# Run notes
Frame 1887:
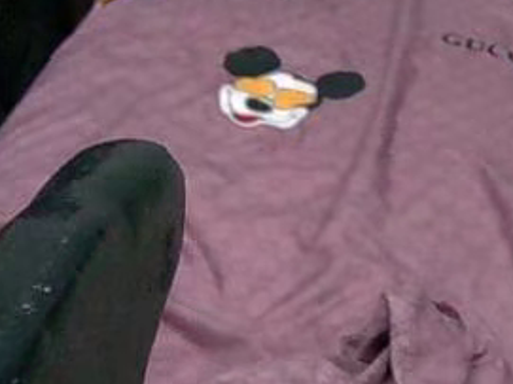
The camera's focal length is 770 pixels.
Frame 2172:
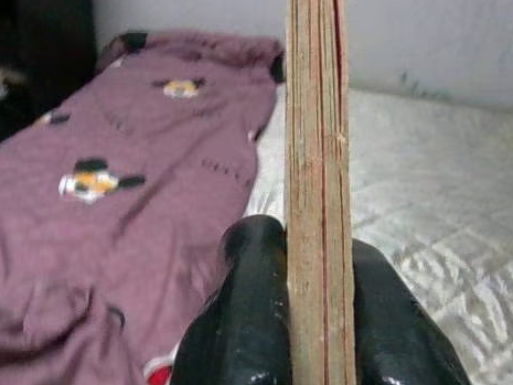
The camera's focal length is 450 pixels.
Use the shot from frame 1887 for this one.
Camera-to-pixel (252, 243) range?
55.4 cm
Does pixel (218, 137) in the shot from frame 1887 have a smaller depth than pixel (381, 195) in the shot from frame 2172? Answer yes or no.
yes
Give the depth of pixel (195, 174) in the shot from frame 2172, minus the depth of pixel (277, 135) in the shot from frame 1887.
13.5 cm
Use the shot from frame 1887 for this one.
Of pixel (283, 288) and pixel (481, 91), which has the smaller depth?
pixel (283, 288)
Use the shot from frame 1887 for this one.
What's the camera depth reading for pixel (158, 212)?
9.5 cm
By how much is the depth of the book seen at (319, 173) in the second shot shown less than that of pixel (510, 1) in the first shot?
75.1 cm
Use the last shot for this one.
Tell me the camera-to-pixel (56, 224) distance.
64.5 cm
